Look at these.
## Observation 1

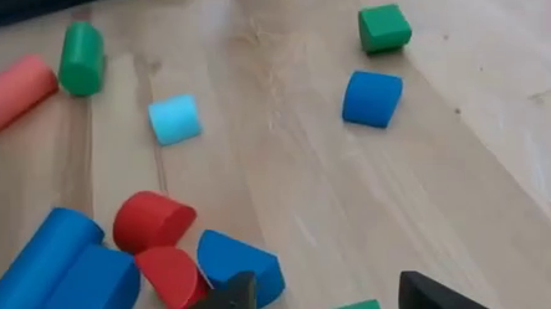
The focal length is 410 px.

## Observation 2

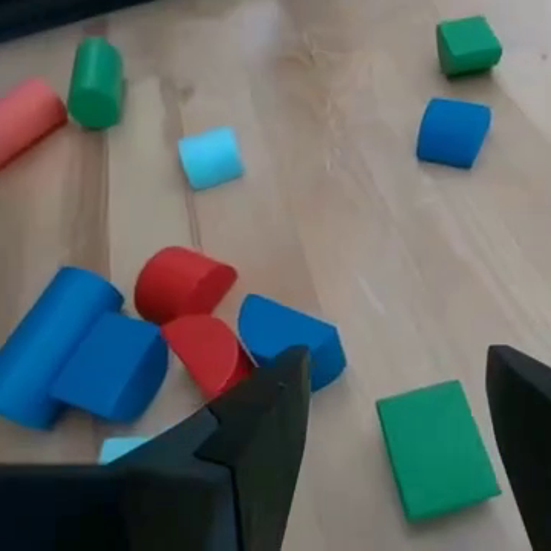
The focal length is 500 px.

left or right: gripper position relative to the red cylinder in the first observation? right
